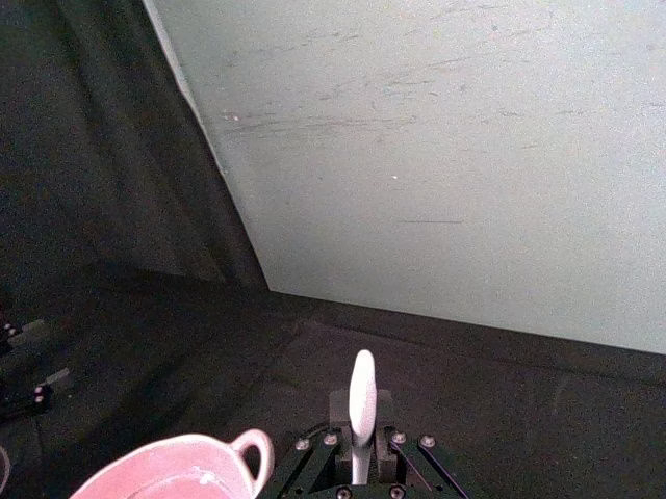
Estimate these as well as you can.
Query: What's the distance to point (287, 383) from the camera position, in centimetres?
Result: 44.0cm
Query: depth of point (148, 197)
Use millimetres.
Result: 890mm
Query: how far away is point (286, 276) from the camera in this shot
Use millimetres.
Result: 1052mm
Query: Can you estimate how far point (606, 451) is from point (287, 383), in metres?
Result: 0.287m
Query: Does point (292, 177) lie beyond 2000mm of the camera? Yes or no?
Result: No
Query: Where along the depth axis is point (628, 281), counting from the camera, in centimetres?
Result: 64.5cm
